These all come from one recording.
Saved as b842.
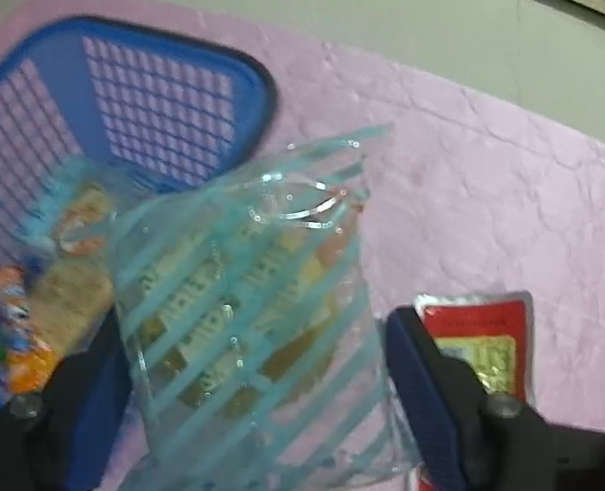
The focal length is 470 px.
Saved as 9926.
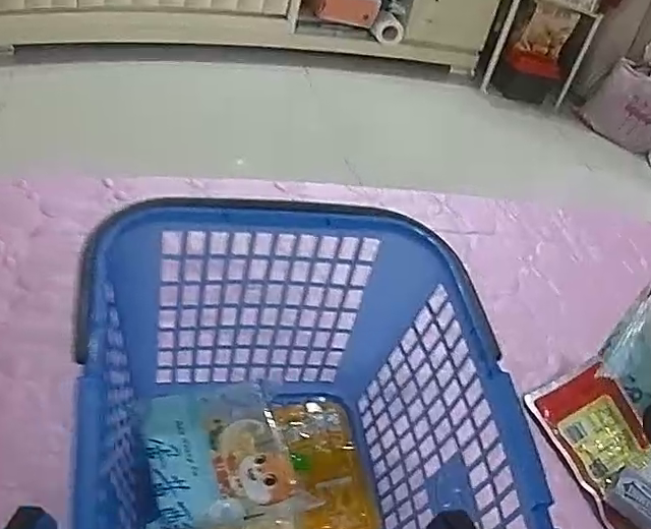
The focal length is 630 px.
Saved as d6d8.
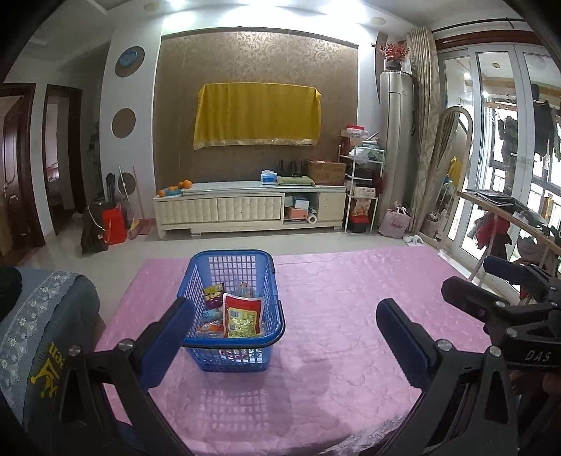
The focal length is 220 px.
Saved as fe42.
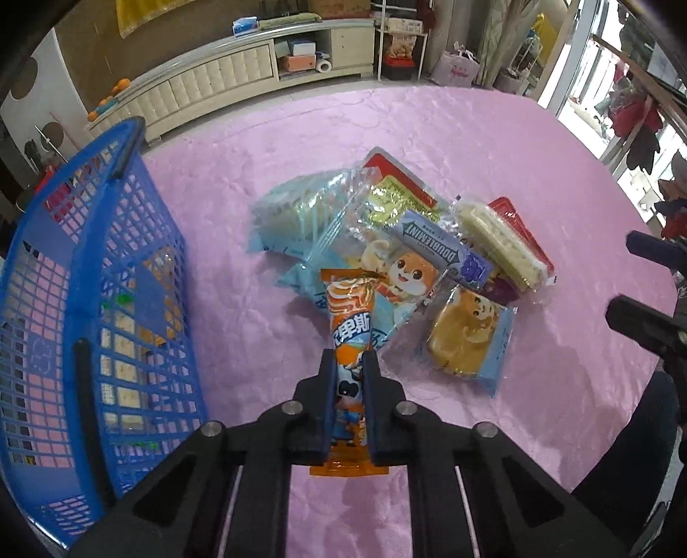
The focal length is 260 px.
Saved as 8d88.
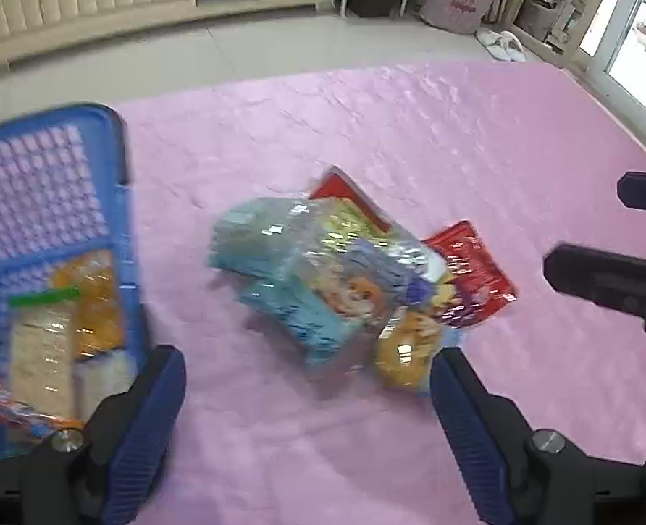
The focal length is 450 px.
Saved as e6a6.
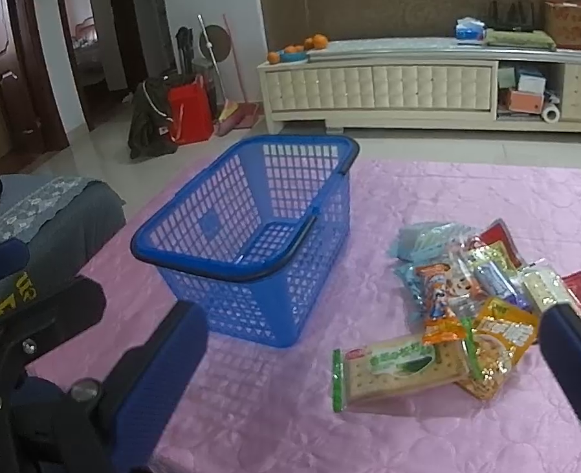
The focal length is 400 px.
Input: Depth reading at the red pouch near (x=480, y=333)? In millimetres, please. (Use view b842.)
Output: 287 millimetres
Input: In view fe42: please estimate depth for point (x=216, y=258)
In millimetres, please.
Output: 198 millimetres
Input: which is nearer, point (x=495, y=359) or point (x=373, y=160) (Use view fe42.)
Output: point (x=495, y=359)
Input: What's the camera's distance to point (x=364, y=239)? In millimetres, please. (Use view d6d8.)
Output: 1872 millimetres
